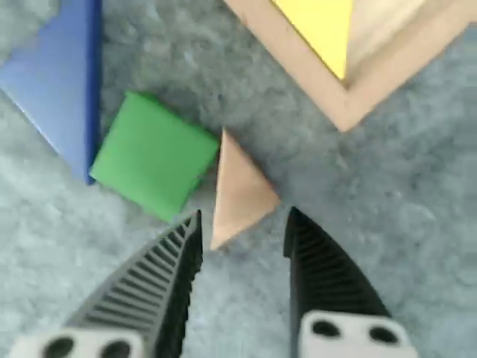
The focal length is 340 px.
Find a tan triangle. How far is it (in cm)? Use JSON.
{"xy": [238, 190], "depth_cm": 12.3}
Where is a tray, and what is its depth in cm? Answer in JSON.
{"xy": [373, 82], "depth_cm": 11.0}
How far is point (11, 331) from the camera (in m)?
0.163
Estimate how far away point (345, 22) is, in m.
0.104
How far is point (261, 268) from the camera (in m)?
0.145
